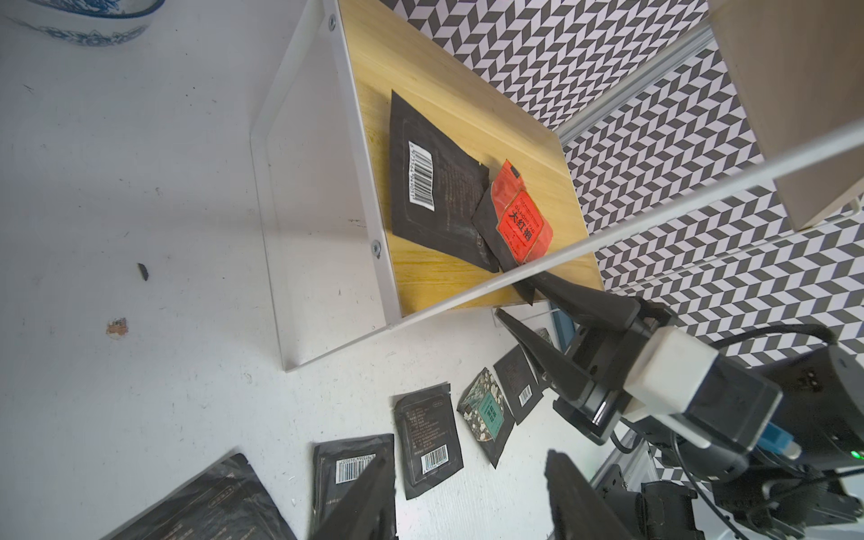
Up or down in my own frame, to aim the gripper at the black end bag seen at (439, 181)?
The gripper should go up.

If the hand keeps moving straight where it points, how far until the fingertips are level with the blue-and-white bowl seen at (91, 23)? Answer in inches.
Approximately 7.3 in.

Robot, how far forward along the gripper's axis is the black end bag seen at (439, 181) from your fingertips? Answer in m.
Still 0.129 m.

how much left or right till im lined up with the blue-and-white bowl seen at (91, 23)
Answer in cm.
From here, 23.5 cm to the left.

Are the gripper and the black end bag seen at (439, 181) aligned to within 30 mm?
no

